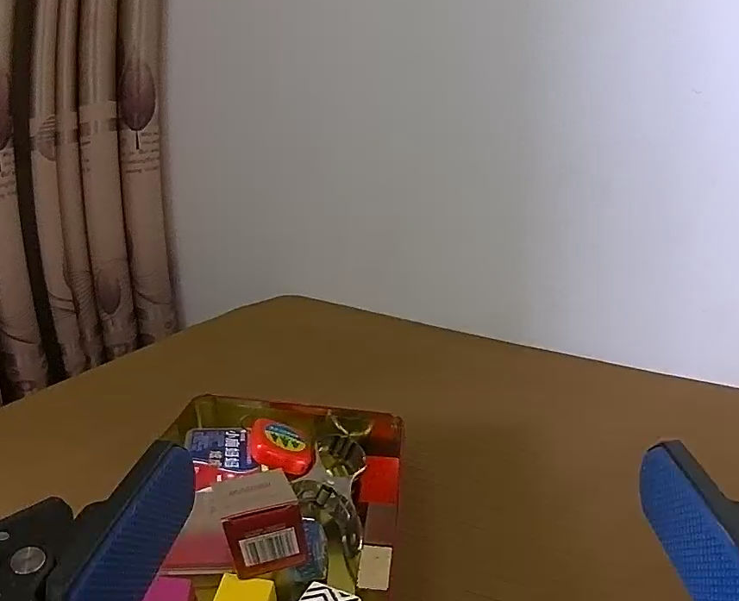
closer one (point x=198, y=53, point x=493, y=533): point x=493, y=533
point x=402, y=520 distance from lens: 14.5 inches
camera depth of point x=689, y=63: 17.7 inches
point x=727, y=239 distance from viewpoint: 18.9 inches
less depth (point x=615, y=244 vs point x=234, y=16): point x=615, y=244
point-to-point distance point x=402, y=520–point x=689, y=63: 20.8 inches
